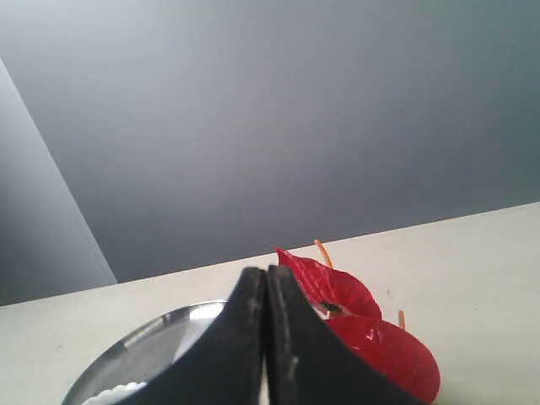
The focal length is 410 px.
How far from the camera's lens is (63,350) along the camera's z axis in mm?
695

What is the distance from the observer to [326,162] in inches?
38.76

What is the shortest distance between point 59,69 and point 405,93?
2.694 feet

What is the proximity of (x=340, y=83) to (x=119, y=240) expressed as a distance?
2.507ft

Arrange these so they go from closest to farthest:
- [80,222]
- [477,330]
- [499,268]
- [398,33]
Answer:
[477,330]
[499,268]
[398,33]
[80,222]

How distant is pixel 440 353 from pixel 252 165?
2.245 ft

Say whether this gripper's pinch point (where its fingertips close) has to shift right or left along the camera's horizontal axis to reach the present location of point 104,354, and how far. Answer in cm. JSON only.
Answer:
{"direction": "left", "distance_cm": 23.3}

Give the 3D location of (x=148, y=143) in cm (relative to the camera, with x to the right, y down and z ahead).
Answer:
(-30.5, -10.7, 105.9)

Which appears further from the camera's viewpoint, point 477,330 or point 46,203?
point 46,203

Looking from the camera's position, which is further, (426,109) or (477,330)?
(426,109)

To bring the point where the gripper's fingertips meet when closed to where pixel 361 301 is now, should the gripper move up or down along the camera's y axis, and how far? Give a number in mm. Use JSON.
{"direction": "down", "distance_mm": 62}

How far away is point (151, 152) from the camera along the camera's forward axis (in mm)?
1068

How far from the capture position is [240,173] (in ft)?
3.42

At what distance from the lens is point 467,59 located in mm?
843

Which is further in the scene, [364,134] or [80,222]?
[80,222]

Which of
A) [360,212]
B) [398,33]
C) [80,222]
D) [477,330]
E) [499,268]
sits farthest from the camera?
[80,222]

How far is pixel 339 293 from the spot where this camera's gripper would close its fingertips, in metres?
0.24

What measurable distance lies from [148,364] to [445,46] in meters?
0.78

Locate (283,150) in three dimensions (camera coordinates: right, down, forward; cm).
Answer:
(3.6, -8.3, 99.3)

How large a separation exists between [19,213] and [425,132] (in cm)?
117.0

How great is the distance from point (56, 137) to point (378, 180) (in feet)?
2.75

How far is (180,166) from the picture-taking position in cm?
106.8

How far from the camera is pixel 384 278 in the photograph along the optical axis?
0.56 m

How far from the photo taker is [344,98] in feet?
3.01

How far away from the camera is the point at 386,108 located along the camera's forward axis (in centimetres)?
90.8

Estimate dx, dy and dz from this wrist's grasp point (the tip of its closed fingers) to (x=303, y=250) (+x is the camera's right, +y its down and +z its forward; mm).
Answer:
(62, 84, 620)

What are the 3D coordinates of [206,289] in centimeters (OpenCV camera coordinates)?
(-10.9, 18.1, 72.2)
